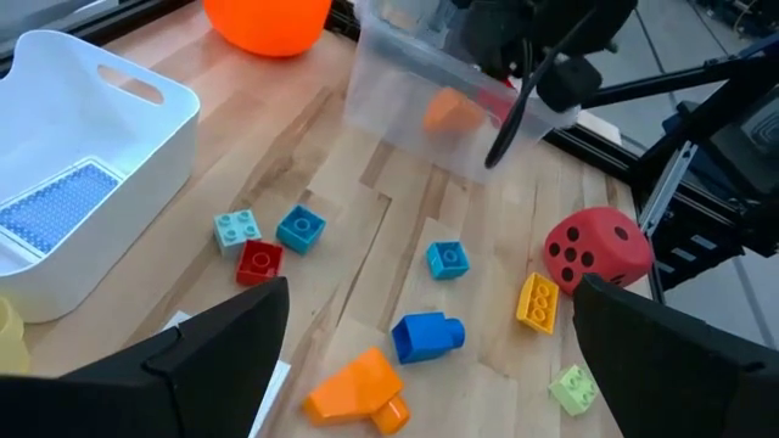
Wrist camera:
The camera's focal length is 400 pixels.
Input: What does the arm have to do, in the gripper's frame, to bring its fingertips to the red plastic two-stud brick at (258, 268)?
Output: Left: 4.7 inches, down: 3.5 inches and forward: 7.5 inches
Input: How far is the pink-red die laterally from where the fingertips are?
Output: Right: 8.0 inches
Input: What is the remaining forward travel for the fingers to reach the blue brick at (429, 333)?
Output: Around 7.0 inches
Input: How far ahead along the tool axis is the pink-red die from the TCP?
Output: Around 11.2 inches
